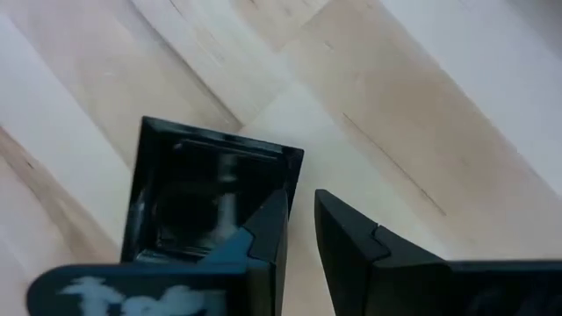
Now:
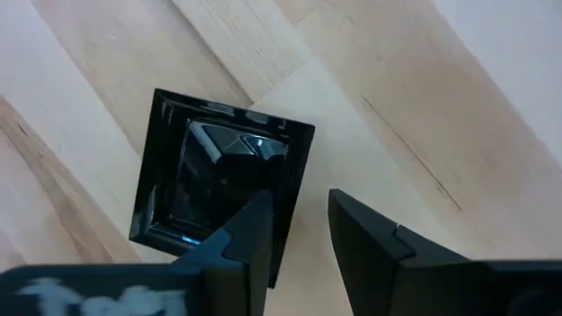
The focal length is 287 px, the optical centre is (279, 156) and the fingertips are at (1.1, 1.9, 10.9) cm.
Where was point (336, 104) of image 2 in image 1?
[320, 123]
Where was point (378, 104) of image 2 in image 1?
[359, 121]
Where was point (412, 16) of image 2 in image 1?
[385, 38]
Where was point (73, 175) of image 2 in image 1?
[79, 203]
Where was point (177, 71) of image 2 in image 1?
[171, 102]
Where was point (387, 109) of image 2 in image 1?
[368, 124]
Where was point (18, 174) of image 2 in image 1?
[27, 206]
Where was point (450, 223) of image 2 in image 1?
[436, 227]
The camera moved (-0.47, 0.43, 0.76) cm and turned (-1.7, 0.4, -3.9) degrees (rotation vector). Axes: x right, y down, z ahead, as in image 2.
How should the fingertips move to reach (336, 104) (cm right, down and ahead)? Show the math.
Match in image 1: (320, 123)
Lens distortion: small
Corrected for the turn = (320, 123) rotated by (1.7, -0.4, 3.9) degrees = (321, 117)
Disparity in x = 321 − 336 = -15 px
Pixels from centre = 321 − 279 = 42 px
Depth = (focal length × move right − pixels from centre × move ahead) ÷ disparity = (287 × (-0.47) − 42 × 0.76) ÷ (-15) = (-134.89 − 31.92) ÷ (-15) = -166.81 ÷ (-15) = 11.1 cm
Right of the camera = (x − centre x) × depth ÷ focal length = (336 − 279) × 11.1 ÷ 287 = 2.2 cm
Down from the camera = (y − centre y) × depth ÷ focal length = (104 − 156) × 11.1 ÷ 287 = -2.0 cm
From the fingertips = (right, down, depth) − fingertips = (2.2, -2.0, 11.1) − (1.1, 1.9, 10.9) = (1.1, -3.9, 0.2) cm
Would the fingertips close on that exact spot? no
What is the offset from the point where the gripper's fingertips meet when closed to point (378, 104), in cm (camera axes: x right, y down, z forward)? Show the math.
Match in image 1: (359, 121)
Lens distortion: small
Corrected for the turn = (359, 121) rotated by (1.7, -0.4, 3.9) degrees = (360, 118)
Disparity in x = 360 − 378 = -18 px
Pixels from centre = 360 − 279 = 81 px
Depth = (focal length × move right − pixels from centre × move ahead) ÷ disparity = (287 × (-0.47) − 81 × 0.76) ÷ (-18) = (-134.89 − 61.56) ÷ (-18) = -196.45 ÷ (-18) = 10.9 cm
Right of the camera = (x − centre x) × depth ÷ focal length = (378 − 279) × 10.9 ÷ 287 = 3.8 cm
Down from the camera = (y − centre y) × depth ÷ focal length = (104 − 156) × 10.9 ÷ 287 = -2.0 cm
From the fingertips = (right, down, depth) − fingertips = (3.8, -2.0, 10.9) − (1.1, 1.9, 10.9) = (2.7, -3.9, 0.0) cm
Would the fingertips close on that exact spot? no
